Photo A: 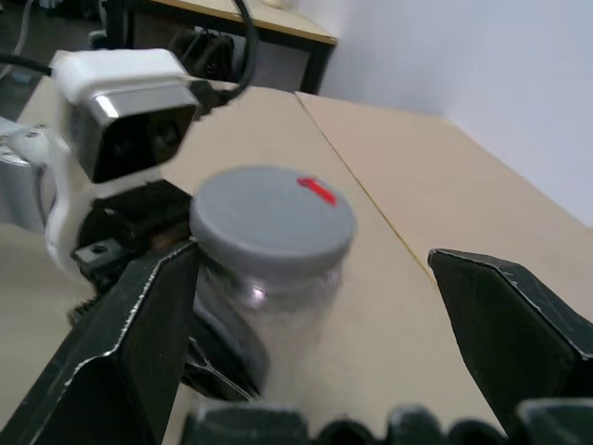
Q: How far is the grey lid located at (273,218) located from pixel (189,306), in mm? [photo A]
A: 32
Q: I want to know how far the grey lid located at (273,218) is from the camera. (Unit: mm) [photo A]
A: 100
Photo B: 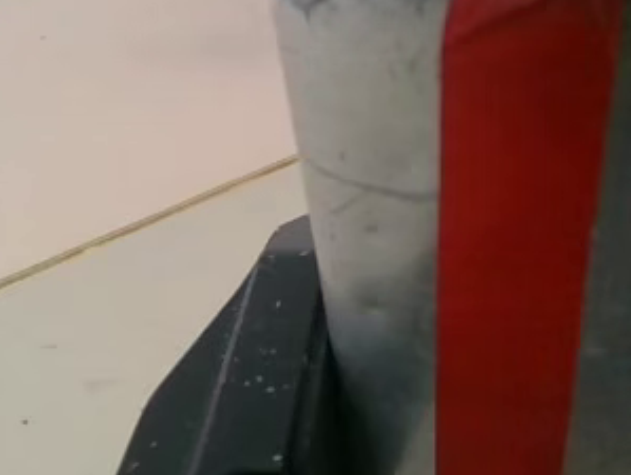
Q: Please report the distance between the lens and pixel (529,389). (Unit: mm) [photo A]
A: 66
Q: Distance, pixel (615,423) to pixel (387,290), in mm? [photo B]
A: 19
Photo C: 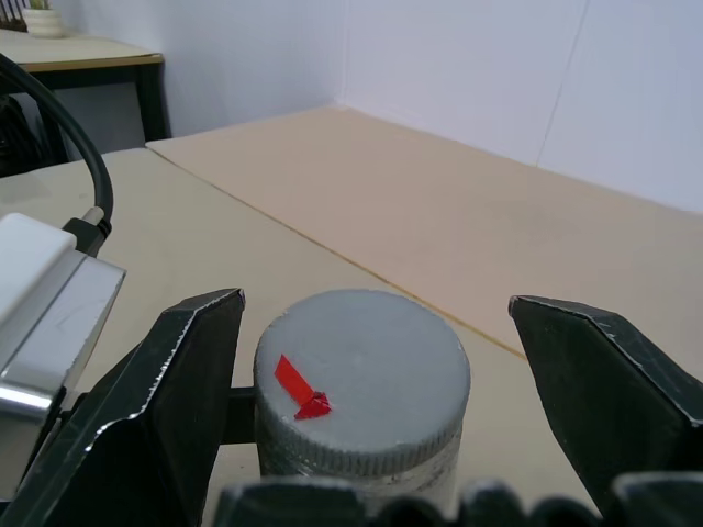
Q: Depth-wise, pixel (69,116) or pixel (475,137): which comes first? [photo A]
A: pixel (69,116)
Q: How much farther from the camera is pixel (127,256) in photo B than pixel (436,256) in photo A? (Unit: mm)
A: 172
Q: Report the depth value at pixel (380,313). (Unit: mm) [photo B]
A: 62
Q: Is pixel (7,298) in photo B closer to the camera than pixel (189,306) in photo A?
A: Nope.
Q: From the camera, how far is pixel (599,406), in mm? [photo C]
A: 71
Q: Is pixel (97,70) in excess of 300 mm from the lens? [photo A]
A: Nope.
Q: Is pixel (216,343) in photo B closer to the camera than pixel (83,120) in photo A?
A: Yep.
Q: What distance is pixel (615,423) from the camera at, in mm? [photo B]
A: 59
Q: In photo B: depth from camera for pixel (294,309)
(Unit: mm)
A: 72
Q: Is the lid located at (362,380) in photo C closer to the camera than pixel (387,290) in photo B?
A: Nope.
